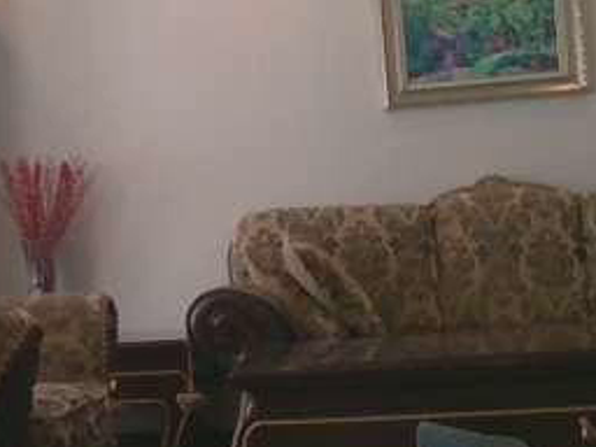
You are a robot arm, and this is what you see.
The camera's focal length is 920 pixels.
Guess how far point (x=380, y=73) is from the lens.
About 3.81 m
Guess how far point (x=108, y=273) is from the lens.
About 3.75 m
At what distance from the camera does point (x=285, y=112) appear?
About 3.81 m
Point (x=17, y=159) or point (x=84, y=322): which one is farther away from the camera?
Point (x=17, y=159)
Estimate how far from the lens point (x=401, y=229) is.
About 3.48 m
